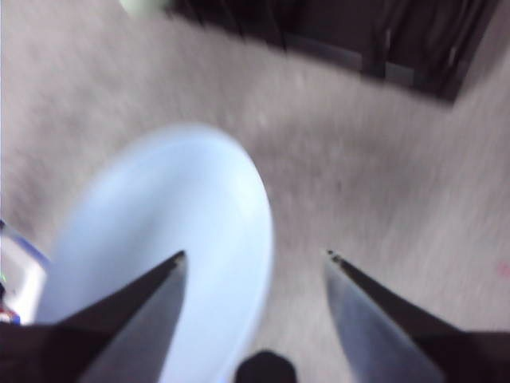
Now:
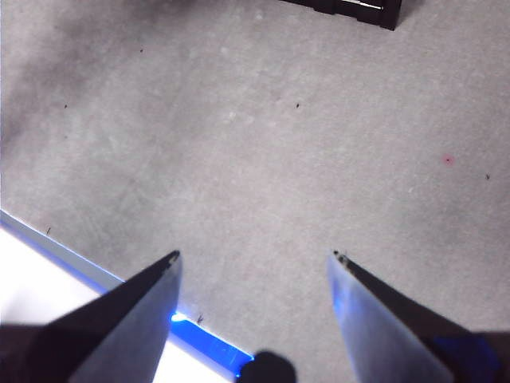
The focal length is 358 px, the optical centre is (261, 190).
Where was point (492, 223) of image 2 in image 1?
out of view
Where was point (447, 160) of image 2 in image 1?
[503, 268]
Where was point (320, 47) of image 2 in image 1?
[366, 121]
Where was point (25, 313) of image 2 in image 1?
hidden
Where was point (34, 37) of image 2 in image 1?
[77, 92]
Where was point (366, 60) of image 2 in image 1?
[417, 140]
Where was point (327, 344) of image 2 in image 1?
out of view
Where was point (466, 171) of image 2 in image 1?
out of view
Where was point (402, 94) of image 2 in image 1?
[458, 184]
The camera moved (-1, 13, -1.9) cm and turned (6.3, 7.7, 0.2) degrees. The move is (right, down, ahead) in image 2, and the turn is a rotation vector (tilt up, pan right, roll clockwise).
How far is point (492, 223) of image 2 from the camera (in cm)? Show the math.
Match in image 1: out of view, so can't triangulate
Estimated depth ≈ 32.9 cm
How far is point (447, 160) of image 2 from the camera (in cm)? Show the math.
Match in image 1: (503, 268)
Lens distortion: small
Corrected for the turn = (503, 268) rotated by (-6.3, -7.7, -0.2) degrees = (444, 302)
Parallax in y = 302 - 160 = 142 px
Pixels from centre = 302 - 190 = 112 px
Depth = (focal length · move down - pixels from centre · move ahead) / parallax = (358 · 13 - 112 · (-1.9)) / 142 = (4654 - (-212.8)) / 142 = 4866.8 / 142 = 34.3 cm
